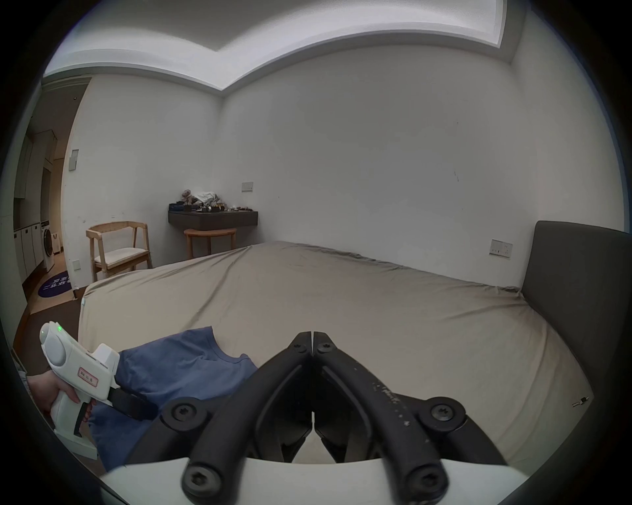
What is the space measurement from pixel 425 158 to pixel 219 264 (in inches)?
55.51

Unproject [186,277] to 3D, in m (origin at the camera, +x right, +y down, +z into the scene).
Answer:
(-0.595, 0.112, 0.722)

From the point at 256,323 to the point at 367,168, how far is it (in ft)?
3.840

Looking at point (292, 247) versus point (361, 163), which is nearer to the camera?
point (361, 163)

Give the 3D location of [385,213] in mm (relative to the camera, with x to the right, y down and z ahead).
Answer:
(464, -264, 1186)

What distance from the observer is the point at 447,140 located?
87.0 centimetres

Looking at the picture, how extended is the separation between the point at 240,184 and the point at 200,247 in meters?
0.777

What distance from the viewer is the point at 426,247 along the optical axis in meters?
1.083

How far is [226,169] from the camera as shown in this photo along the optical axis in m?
1.903

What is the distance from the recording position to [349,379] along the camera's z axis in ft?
0.205

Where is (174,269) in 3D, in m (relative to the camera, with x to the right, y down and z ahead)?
(-0.731, 0.087, 0.783)

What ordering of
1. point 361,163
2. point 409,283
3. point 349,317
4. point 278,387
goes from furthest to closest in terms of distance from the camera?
point 361,163, point 409,283, point 349,317, point 278,387

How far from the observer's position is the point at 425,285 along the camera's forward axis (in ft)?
2.867

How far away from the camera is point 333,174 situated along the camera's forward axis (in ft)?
4.311

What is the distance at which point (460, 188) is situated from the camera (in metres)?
0.902

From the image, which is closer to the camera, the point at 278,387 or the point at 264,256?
the point at 278,387

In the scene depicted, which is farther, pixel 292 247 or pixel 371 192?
pixel 292 247

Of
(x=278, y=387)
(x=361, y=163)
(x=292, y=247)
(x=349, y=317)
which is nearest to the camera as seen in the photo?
(x=278, y=387)

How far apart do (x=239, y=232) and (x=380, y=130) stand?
5.484 ft

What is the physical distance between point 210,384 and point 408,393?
396 mm

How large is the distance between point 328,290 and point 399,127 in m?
1.167

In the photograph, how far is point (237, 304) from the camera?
58.6cm

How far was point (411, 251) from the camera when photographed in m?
1.140
